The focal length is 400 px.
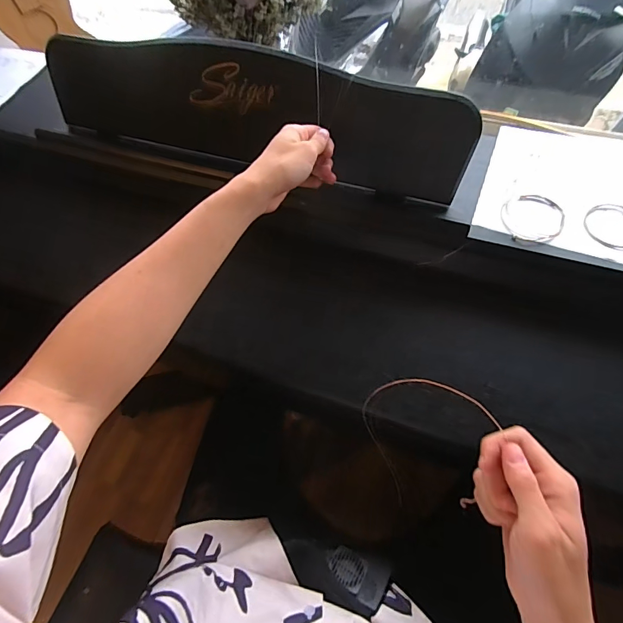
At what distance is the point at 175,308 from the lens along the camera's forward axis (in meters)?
0.363

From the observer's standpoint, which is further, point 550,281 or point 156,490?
point 156,490

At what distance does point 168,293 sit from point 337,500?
0.817 metres

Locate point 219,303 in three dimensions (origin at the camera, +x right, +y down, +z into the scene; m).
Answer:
(-0.120, -0.013, 0.521)

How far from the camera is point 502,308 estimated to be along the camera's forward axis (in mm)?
484

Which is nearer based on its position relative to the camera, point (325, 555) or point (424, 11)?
point (325, 555)

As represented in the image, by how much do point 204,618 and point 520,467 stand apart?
1.006ft

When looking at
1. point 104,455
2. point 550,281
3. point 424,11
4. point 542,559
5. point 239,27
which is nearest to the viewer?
point 542,559

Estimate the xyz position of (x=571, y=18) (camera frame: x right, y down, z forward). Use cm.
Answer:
(69.7, -79.1, 105.3)

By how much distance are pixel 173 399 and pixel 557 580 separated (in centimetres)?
113.6

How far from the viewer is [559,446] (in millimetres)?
458

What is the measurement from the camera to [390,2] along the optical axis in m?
1.209

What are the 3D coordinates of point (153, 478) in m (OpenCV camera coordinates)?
(-0.449, 0.464, 1.165)

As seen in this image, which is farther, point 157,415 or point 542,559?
point 157,415

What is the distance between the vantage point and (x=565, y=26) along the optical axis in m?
1.068

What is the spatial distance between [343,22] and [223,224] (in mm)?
1207

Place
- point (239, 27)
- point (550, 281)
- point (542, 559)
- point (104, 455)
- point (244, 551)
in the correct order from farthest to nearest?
point (104, 455) > point (239, 27) > point (244, 551) > point (550, 281) > point (542, 559)

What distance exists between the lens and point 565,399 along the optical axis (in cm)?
47.0

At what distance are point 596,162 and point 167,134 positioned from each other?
72.1 centimetres

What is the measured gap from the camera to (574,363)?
47.4 centimetres

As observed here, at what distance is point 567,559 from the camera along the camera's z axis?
0.923 ft

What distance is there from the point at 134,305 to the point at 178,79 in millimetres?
608

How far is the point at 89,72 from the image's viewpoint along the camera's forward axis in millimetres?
616
